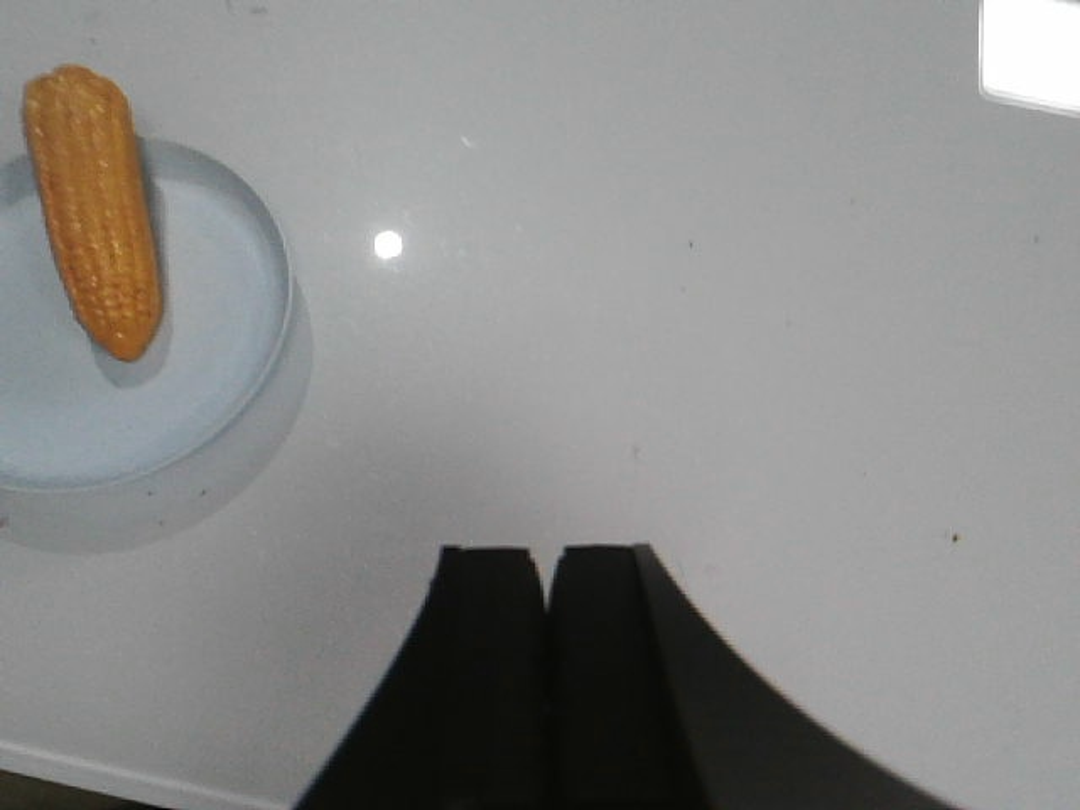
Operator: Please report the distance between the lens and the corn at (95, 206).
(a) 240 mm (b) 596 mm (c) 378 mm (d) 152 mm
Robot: c
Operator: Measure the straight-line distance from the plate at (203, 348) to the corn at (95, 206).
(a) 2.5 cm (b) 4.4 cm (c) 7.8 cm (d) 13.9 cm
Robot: c
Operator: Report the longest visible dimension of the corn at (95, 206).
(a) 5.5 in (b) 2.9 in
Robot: a
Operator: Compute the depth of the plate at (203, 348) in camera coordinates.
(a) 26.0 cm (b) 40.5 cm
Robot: b
